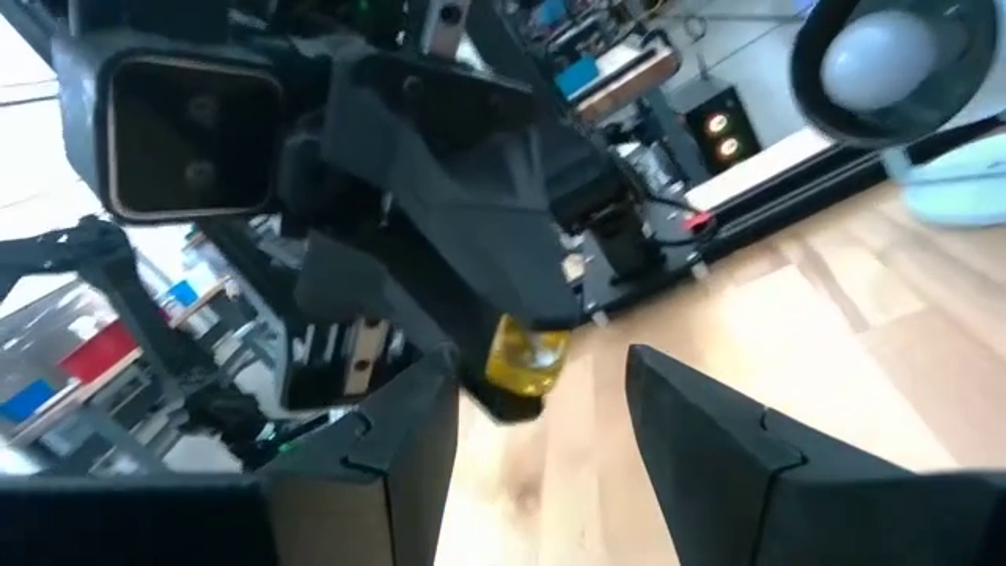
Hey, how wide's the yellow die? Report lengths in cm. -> About 1.5 centimeters.
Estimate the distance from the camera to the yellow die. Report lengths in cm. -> About 10.0 centimeters.
